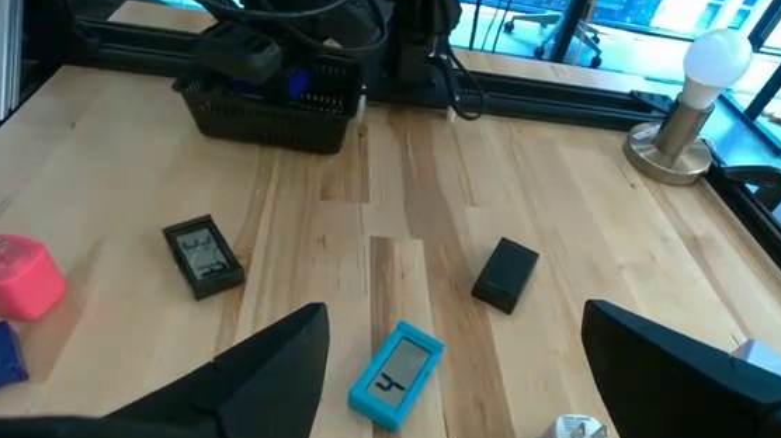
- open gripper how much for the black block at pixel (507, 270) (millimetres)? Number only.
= 32
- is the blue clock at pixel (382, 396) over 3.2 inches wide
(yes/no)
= No
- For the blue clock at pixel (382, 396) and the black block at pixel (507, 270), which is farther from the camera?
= black block
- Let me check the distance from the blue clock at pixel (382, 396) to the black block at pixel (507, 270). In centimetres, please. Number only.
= 14.4
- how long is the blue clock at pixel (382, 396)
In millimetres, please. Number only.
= 64
